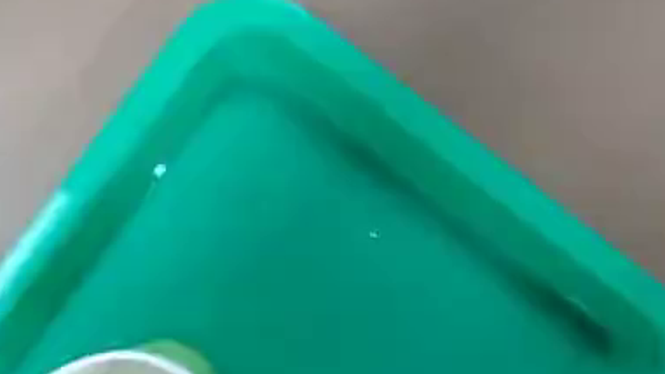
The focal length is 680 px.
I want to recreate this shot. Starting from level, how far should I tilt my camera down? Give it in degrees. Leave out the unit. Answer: 82
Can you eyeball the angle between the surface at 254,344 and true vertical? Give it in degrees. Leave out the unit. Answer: 89
